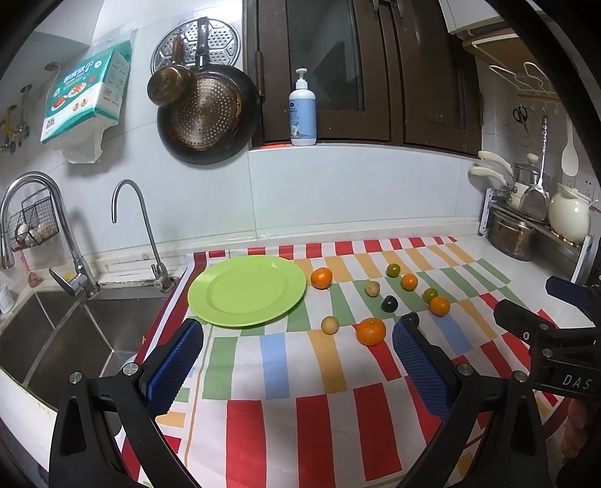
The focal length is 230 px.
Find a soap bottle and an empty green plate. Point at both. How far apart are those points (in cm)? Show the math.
Soap bottle: pixel (302, 113), depth: about 42.8 cm
Empty green plate: pixel (246, 290), depth: about 41.7 cm
Offset in the image plane: about 38.4 cm
Depth offset = 42.8 - 41.7 = 1.1 cm
Straight-line distance = sqrt(offset in the image plane^2 + depth offset^2) = sqrt(38.4^2 + 1.1^2) = 38.4 cm
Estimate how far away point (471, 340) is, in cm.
26.1
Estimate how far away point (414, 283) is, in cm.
38.1
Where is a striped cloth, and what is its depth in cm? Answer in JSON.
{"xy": [286, 375], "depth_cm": 25.6}
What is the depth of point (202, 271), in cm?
49.7
